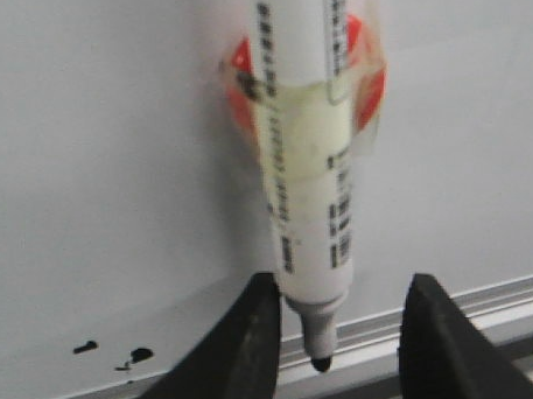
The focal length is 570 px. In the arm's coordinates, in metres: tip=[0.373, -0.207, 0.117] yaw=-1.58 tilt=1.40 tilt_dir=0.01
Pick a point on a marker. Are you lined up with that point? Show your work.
Marker: at (302, 127)
Where the gripper would land if lowered vertically: (341, 314)
Offset right in the image ≈ -0.005 m
Offset up in the image ≈ -0.004 m
Image right, in the arm's axes = (cos(yaw), sin(yaw)) = (cos(-1.58), sin(-1.58)) = (-0.009, -1.000)
Image up, in the arm's axes = (-sin(yaw), cos(yaw)) = (1.000, -0.009)
Move = offset right × image right + offset up × image up = -0.005 × (-0.009, -1.000) + (-0.004) × (1.000, -0.009) = (-0.004, 0.005) m
New position = tip + move = (0.373, -0.207) + (-0.004, 0.005) = (0.369, -0.202) m
Length of the move = √((-0.004)² + 0.005²) = 0.006 m
Lined up (within 0.02 m)? 0.006 < 0.02, so yes
